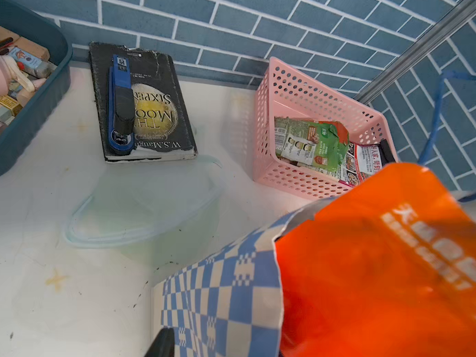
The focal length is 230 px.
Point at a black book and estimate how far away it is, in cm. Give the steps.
Position in the image: (163, 130)
Edges: (96, 106), (181, 94)
Size in pixels = √((181 − 96)² + (106 − 94)²) = 86 px
Real size ≈ 14.8 cm
Depth = focal length × real size ÷ size in pixels = 230 × 14.8 ÷ 86 = 39.6 cm
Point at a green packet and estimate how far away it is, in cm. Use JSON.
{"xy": [307, 143], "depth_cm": 47.4}
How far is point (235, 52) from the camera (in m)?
0.49
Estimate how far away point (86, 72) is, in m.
0.40
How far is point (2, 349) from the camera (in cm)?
23.9
